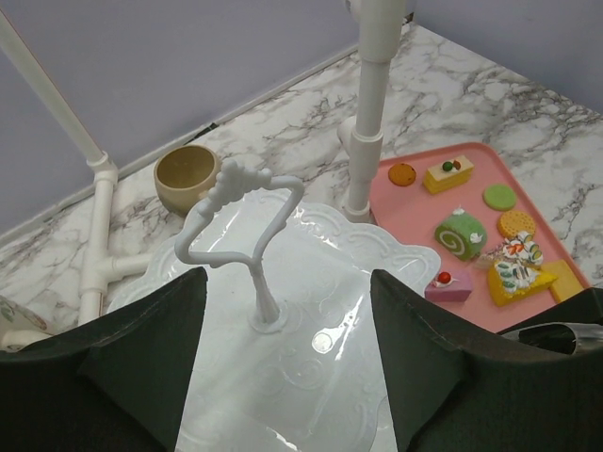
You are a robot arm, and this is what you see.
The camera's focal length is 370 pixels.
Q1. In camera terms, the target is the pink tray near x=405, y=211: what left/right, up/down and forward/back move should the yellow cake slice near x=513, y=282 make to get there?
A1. 97 millimeters to the left, 88 millimeters up, 109 millimeters forward

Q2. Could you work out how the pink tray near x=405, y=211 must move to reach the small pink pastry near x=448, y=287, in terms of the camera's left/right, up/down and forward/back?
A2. 23 millimeters to the right, 95 millimeters down, 103 millimeters back

